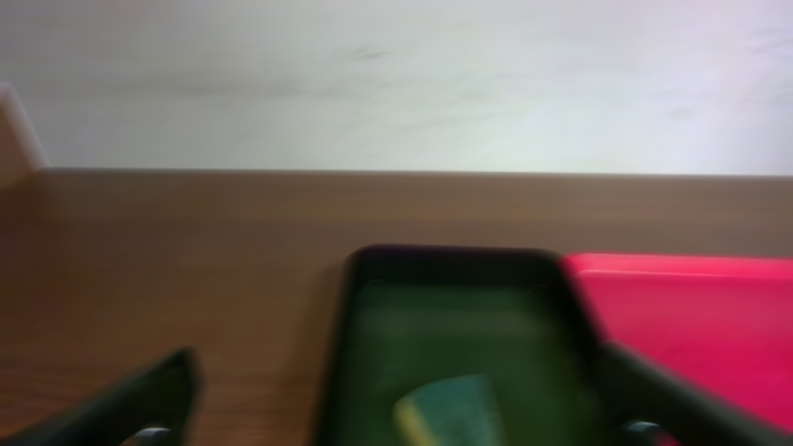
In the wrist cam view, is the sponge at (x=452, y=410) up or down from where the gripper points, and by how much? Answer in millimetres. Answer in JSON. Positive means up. {"up_mm": -133}
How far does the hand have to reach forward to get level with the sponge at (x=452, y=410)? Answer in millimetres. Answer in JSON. {"estimate_mm": 95}
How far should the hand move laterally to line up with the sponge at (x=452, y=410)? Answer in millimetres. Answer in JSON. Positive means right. {"right_mm": 33}
